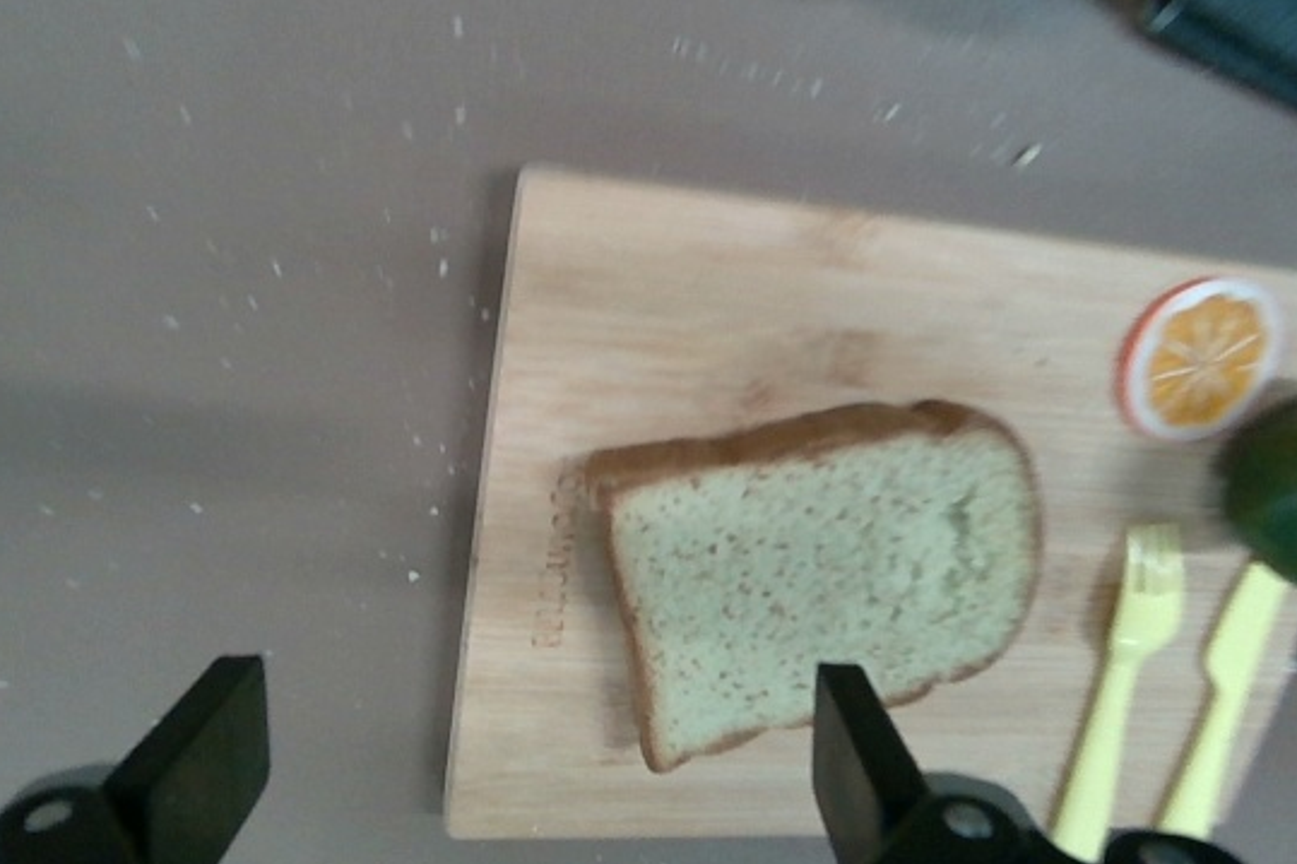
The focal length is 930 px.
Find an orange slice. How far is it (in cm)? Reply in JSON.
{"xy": [1197, 352], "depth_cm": 30.5}
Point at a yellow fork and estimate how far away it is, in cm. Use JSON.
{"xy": [1115, 670], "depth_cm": 34.5}
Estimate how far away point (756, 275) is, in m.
0.279
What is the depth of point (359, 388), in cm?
28.4
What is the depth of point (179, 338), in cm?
27.0
